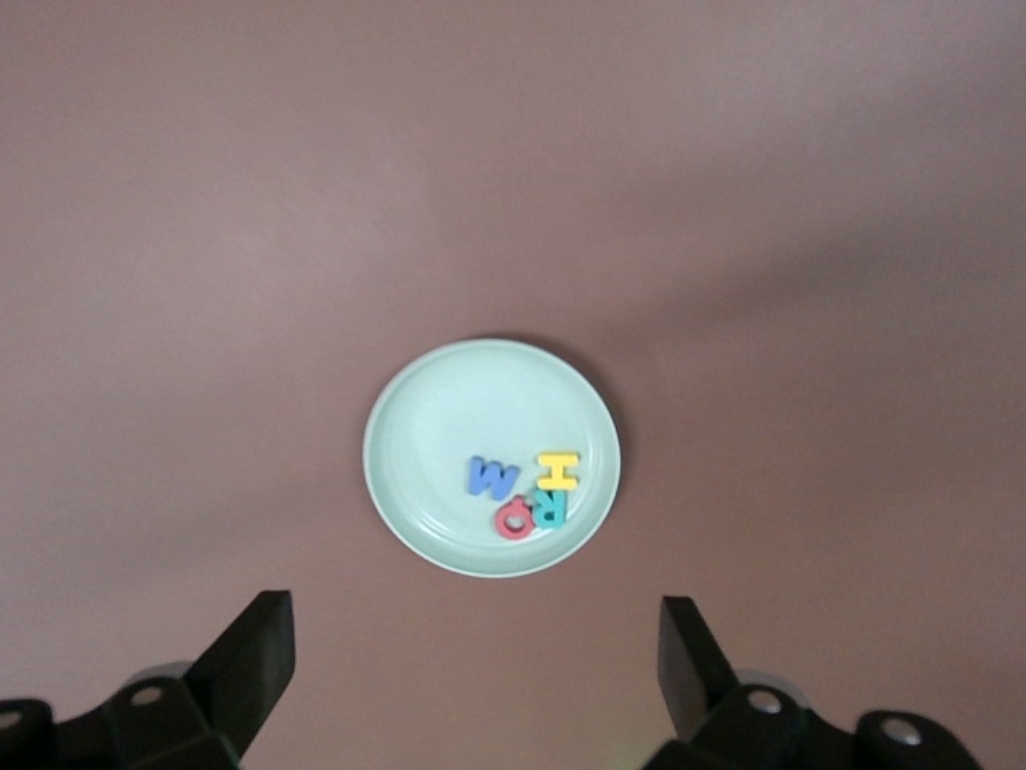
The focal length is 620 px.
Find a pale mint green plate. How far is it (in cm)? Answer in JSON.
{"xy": [504, 401], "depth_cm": 49.6}
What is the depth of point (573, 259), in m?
0.47
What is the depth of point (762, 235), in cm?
46.0
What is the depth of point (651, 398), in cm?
49.7
